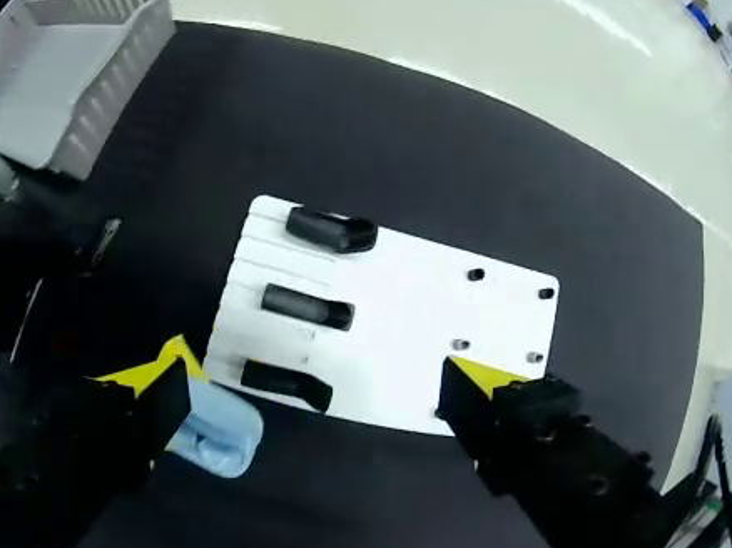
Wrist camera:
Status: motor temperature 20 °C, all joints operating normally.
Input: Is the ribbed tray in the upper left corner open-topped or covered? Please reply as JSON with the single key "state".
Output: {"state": "open-topped"}
Input: Say whether the surface at [71, 152] is located less than 100 millimeters from the camera that shot this. (Y/N)
Output: N.
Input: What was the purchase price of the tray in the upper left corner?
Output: Cannot be determined from the photo
Input: What is the true 3D distance from the surface at [71, 152] to the spot at [223, 433]?
Output: 281 millimeters.
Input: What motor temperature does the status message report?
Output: 20 °C
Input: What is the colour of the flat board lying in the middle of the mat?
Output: White
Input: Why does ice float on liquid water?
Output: Ice floats because it is less dense than liquid water.
Input: How much depth separates the spot at [223, 433] from the surface at [420, 492]?
Output: 139 millimeters.
